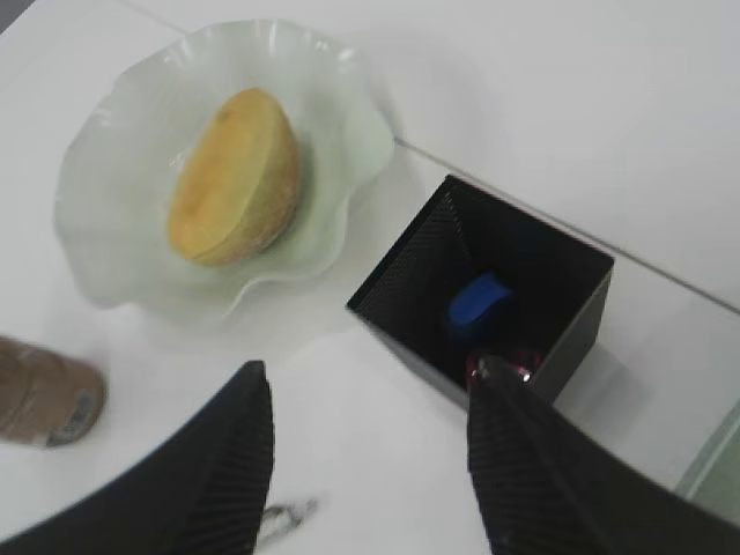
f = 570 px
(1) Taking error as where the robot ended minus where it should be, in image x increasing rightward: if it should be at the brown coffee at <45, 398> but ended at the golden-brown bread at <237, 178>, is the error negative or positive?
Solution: Positive
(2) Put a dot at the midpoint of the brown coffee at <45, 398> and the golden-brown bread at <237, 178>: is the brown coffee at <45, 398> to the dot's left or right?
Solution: Left
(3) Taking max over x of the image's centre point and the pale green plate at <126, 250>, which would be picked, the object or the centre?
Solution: The centre
